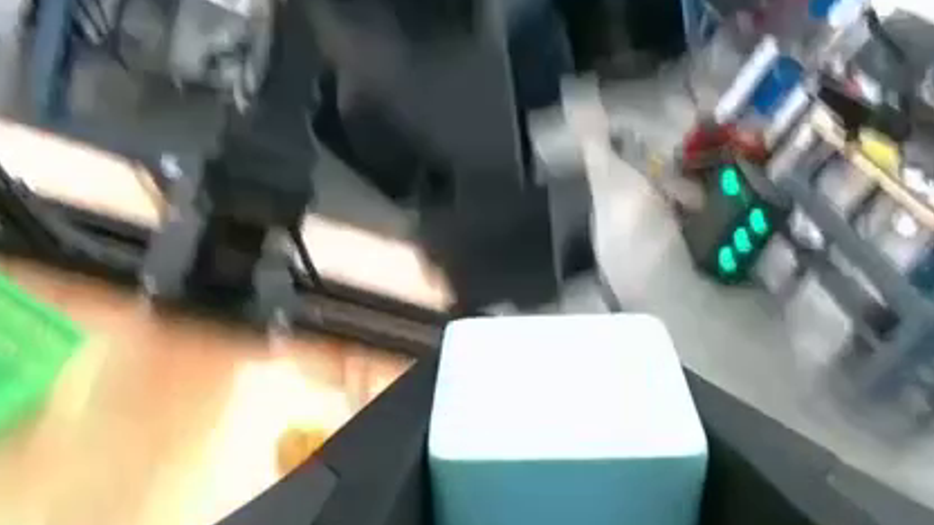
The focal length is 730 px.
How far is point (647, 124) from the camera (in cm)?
508.3
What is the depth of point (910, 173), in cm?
334.3
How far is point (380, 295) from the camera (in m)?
0.698
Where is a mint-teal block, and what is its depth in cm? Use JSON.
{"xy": [562, 474], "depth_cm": 7.9}
